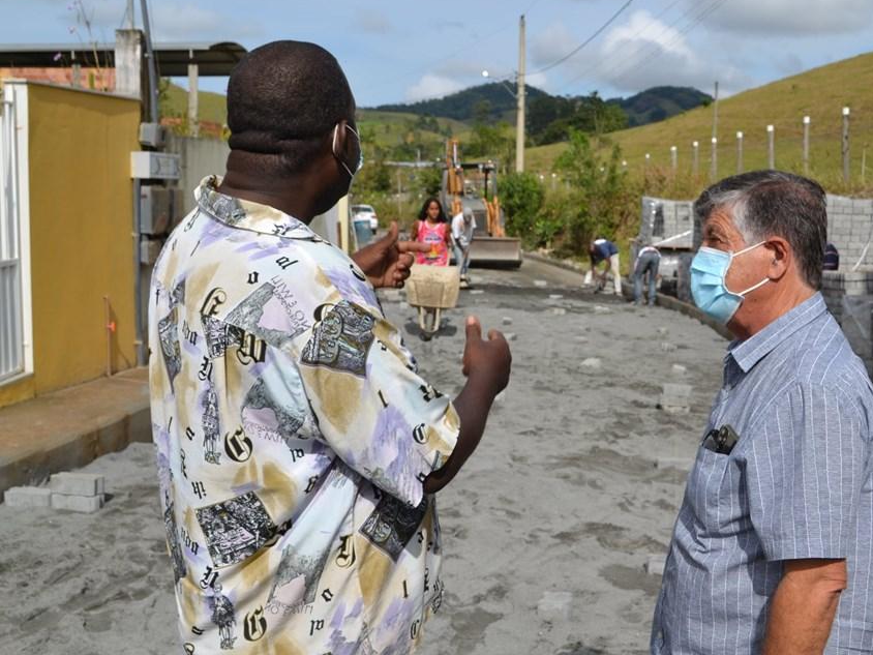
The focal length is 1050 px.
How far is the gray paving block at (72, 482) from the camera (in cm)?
607.0
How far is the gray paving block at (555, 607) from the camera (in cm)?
473.0
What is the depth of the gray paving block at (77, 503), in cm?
606.2
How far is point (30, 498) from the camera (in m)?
6.094
